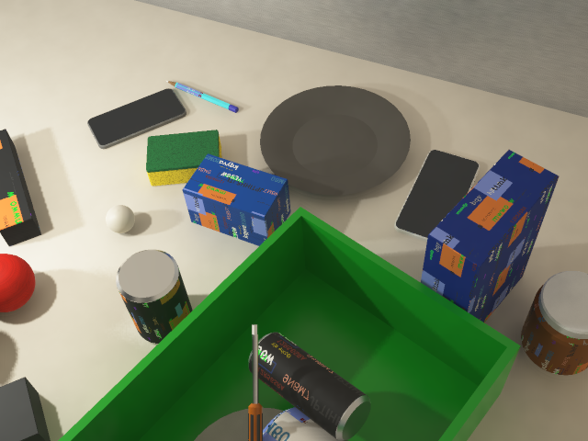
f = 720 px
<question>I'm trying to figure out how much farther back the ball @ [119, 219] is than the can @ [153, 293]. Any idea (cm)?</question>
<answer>16.4</answer>
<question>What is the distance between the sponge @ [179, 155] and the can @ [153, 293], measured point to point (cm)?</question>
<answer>28.8</answer>
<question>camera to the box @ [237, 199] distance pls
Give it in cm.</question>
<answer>95.1</answer>
